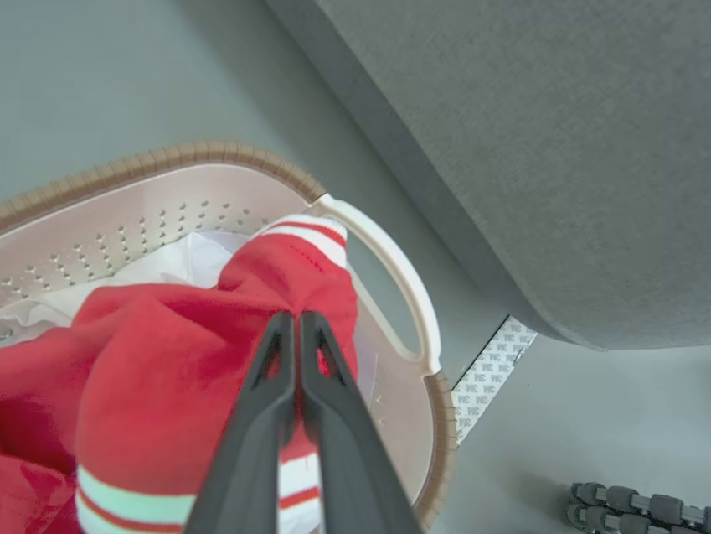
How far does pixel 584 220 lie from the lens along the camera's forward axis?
27.8 cm

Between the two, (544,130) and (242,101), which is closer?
(544,130)

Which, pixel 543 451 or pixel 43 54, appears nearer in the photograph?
pixel 43 54

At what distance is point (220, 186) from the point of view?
0.22 meters

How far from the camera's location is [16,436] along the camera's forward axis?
0.16m

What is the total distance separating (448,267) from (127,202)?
333mm

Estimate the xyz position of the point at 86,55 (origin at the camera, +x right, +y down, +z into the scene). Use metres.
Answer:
(-0.230, -0.184, 0.325)

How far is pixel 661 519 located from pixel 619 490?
3.9 cm

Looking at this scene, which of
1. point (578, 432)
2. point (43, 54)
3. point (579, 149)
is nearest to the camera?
point (579, 149)

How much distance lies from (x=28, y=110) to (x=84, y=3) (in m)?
0.12

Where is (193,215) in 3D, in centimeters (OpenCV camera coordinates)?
(-9.6, -3.1, 23.4)

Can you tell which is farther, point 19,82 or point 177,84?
point 177,84

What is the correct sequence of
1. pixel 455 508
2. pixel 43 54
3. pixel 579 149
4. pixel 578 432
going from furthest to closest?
1. pixel 578 432
2. pixel 455 508
3. pixel 43 54
4. pixel 579 149

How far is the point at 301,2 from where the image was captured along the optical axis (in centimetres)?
31.3

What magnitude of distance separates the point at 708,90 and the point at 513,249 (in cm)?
13.8

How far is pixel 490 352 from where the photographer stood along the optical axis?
45.2 centimetres

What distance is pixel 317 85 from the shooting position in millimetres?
426

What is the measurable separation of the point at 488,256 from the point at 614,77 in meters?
0.15

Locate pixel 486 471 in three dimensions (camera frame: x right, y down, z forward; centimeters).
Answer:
(12.9, 20.3, 41.5)

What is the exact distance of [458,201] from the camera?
1.079 ft

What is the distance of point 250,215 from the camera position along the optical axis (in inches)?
9.58

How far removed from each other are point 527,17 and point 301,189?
0.489 ft

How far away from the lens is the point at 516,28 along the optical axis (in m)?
0.24
